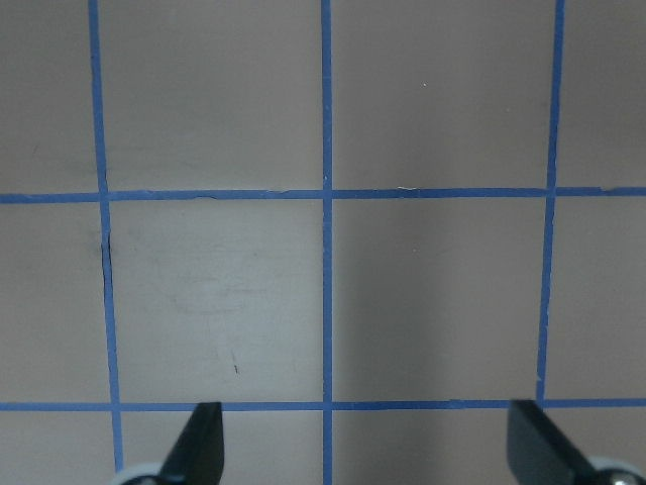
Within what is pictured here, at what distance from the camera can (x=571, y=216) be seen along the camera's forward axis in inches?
19.83

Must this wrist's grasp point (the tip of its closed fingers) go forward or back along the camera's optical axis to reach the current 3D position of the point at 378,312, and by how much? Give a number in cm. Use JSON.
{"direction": "forward", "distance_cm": 35.5}

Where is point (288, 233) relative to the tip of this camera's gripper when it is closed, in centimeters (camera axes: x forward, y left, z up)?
(34.6, 5.4, 6.7)

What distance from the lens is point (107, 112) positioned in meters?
0.493

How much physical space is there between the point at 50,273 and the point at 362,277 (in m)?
0.342

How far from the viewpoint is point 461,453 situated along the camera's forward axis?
1.752 feet

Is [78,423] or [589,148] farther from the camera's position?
[78,423]

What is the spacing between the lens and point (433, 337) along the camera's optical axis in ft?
1.703

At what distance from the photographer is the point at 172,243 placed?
50.8 cm

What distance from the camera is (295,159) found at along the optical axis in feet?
1.633

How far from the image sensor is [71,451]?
1.754ft

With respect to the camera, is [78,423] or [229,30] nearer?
[229,30]

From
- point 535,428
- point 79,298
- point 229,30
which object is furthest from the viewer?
point 79,298

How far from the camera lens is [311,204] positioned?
19.80 inches

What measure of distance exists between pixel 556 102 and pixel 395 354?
0.320m

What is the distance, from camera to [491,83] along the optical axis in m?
0.488

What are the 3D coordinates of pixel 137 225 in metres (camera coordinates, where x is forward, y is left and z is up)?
(0.506, 0.205, 0.017)

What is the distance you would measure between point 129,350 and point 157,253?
4.53 inches

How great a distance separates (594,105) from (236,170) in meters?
0.384

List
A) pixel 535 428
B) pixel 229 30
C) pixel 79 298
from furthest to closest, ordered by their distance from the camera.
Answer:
pixel 79 298
pixel 229 30
pixel 535 428

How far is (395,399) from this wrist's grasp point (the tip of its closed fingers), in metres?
0.391

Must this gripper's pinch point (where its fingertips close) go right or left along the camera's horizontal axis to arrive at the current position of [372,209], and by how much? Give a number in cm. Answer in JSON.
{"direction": "right", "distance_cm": 3.7}

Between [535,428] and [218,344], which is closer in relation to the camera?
[535,428]

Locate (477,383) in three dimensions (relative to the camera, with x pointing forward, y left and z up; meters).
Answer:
(0.524, -0.169, -0.159)

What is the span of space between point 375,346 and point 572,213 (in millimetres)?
257

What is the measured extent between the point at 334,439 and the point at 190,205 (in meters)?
0.308

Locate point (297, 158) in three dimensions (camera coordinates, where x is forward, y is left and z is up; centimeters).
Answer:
(49.7, 3.2, 8.9)
